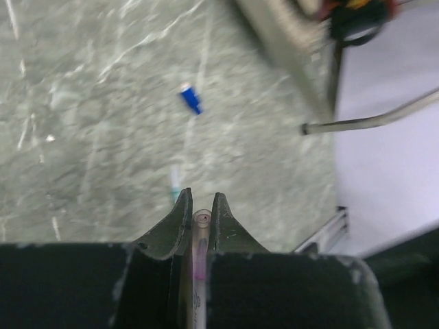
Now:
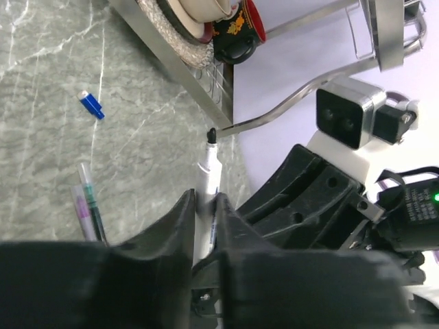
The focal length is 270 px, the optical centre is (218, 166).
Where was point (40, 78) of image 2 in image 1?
[144, 69]
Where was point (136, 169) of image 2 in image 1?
[225, 169]
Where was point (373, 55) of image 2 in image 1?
out of view
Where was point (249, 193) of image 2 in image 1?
[335, 193]
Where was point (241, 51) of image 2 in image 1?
[363, 30]
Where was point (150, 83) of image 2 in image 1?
[251, 68]
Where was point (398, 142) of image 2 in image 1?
out of view
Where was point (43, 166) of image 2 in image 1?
[139, 167]
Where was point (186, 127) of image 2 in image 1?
[282, 120]
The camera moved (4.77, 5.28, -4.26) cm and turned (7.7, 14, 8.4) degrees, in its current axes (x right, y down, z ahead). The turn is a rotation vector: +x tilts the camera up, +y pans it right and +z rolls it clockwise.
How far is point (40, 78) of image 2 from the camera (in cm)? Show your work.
Match in image 1: (144, 69)
Lens distortion: small
Without the rotation = (144, 69) rotated by (-7.7, -14, -8.4) degrees = (59, 118)
Disparity in y = 118 - 78 = 40 px
Pixels from centre = 118 - 166 = -48 px
Depth = (focal length · move down - pixels from centre · move ahead) / disparity = (270 · 5.28 - (-48) · (-4.26)) / 40 = (1425.6 - 204.48) / 40 = 1221.12 / 40 = 30.5 cm
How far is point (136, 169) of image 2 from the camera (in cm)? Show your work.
Match in image 1: (225, 169)
Lens distortion: small
Without the rotation = (225, 169) rotated by (-7.7, -14, -8.4) degrees = (161, 210)
Disparity in y = 210 - 169 = 41 px
Pixels from centre = 210 - 166 = 44 px
Depth = (focal length · move down - pixels from centre · move ahead) / disparity = (270 · 5.28 - 44 · (-4.26)) / 41 = (1425.6 - (-187.44)) / 41 = 1613.04 / 41 = 39.3 cm
